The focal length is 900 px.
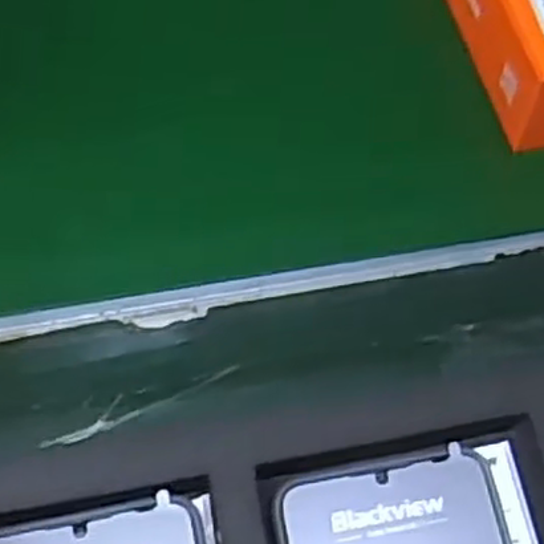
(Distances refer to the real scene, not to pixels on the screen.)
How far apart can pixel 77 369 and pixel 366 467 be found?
0.473 feet

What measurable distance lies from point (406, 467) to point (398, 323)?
10.6cm

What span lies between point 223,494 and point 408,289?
15.7cm

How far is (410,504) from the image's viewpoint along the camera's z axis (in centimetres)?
31.5

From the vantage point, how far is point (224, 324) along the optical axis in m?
0.41

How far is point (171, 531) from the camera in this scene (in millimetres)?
308

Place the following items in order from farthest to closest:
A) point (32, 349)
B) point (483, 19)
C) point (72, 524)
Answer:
1. point (483, 19)
2. point (32, 349)
3. point (72, 524)

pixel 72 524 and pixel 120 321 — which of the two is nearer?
pixel 72 524

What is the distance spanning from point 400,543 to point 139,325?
0.529 feet

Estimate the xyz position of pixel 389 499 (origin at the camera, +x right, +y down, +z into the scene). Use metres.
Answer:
(0.041, 0.080, 0.315)

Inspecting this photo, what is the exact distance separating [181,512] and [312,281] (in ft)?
0.50

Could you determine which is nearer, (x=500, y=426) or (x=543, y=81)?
(x=500, y=426)

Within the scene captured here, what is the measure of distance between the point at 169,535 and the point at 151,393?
95 mm

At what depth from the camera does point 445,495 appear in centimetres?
31.6

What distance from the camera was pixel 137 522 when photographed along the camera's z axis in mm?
309

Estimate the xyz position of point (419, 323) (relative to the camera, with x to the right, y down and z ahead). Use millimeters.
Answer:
(69, 24, 414)

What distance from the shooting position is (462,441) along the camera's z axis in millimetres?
325

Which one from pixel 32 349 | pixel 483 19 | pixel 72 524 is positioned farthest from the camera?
pixel 483 19

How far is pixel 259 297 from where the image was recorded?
1.390 ft

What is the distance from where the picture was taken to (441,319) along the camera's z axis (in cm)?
41.7

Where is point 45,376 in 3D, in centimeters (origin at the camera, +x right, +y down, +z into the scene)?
(-9.7, 4.5, 39.7)

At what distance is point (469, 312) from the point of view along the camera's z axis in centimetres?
41.9

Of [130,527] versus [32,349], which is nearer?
[130,527]
